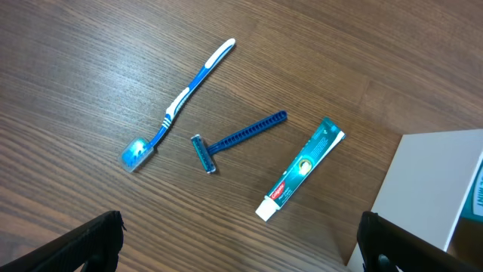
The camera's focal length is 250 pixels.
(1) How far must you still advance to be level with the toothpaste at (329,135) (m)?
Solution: 0.20 metres
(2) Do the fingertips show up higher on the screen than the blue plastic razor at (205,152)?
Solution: No
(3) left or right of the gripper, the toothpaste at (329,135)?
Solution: Right
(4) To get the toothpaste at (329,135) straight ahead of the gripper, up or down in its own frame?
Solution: Down
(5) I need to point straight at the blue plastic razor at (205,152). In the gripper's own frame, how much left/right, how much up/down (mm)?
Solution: Left: 39 millimetres, then down: 61 millimetres
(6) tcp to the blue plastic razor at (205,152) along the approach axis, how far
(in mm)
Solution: 162 millimetres
